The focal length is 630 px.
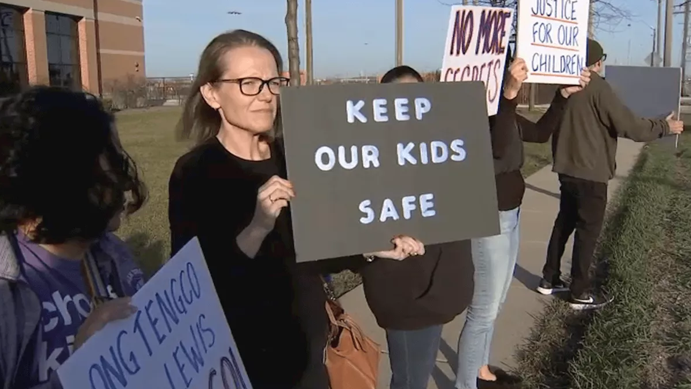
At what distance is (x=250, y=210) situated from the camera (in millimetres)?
1969

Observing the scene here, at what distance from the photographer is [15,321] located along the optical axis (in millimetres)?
1189

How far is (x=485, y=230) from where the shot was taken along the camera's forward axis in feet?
7.26

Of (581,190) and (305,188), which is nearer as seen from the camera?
(305,188)

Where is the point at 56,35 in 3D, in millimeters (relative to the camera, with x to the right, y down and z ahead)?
(-17171, -9435, 37307)

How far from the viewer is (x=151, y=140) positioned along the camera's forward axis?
16644mm

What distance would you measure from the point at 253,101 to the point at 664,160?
12.2 m

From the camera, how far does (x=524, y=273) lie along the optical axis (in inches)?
217

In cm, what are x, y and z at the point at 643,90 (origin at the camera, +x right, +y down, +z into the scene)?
(339, -119, 725)

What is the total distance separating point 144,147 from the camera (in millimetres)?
15166

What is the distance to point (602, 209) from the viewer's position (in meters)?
4.89

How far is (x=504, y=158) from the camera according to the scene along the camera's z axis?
306cm

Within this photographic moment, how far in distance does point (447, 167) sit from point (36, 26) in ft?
124

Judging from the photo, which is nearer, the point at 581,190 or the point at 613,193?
the point at 581,190

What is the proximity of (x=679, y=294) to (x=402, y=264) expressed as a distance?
132 inches

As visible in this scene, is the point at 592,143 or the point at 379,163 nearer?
the point at 379,163

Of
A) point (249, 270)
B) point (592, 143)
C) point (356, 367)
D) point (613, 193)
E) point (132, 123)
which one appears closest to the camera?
point (249, 270)

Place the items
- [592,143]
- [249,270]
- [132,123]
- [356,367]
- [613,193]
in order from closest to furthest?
[249,270] < [356,367] < [592,143] < [613,193] < [132,123]

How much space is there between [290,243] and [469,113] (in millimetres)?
768

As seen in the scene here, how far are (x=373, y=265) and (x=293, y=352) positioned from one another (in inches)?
20.8

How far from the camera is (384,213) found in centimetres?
205

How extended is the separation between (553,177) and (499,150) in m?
7.70

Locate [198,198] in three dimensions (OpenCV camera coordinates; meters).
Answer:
(-0.45, 0.01, 1.92)
